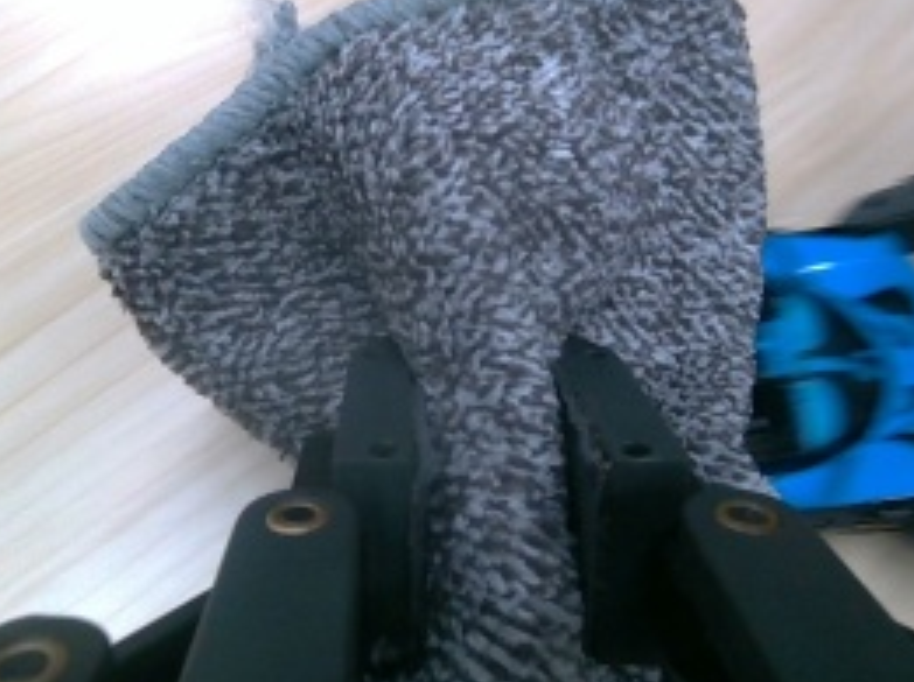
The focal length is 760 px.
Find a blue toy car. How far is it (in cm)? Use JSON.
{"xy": [866, 442], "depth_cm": 15.7}
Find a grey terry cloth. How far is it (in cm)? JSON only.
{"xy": [464, 183], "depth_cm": 8.5}
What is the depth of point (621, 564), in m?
0.071
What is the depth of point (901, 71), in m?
0.223
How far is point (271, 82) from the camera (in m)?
0.091
